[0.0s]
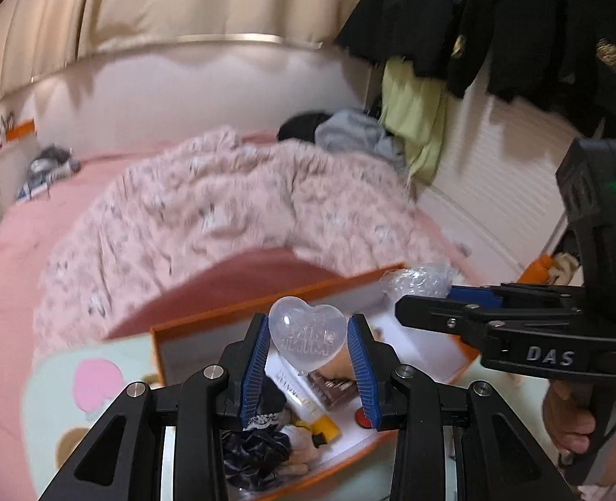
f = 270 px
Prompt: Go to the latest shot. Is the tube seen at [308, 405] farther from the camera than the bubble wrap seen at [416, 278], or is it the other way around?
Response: The tube, by depth.

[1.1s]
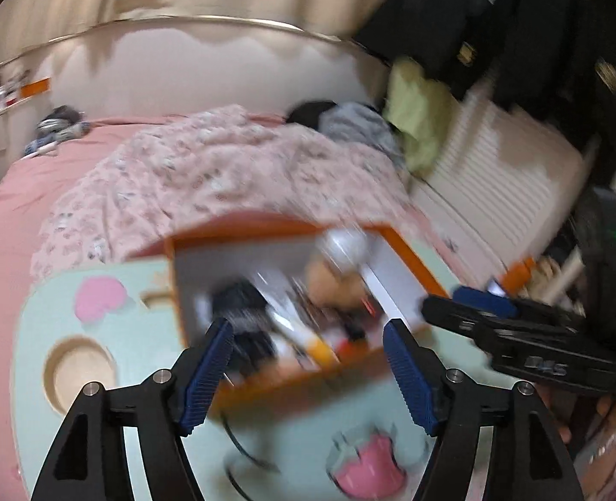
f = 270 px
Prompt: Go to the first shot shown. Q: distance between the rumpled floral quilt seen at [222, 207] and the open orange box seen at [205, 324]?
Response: Looks like 405 mm.

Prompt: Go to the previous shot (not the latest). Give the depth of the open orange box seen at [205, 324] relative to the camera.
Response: It's roughly 173 mm from the lens.

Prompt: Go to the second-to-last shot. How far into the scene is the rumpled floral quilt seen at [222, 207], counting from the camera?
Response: Depth: 537 mm.

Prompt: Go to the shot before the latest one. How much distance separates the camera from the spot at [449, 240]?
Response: Around 877 mm.

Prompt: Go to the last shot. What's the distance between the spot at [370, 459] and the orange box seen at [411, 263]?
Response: roughly 205 mm

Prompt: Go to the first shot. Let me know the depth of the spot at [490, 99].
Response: Around 619 mm.

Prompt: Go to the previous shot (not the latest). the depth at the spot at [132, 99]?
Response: About 905 mm from the camera.

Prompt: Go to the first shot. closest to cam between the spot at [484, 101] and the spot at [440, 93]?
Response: Pretty sure it's the spot at [484, 101].

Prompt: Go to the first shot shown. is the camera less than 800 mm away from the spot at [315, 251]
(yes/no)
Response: Yes.

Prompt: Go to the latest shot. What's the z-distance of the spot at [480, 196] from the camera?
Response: Approximately 772 mm.

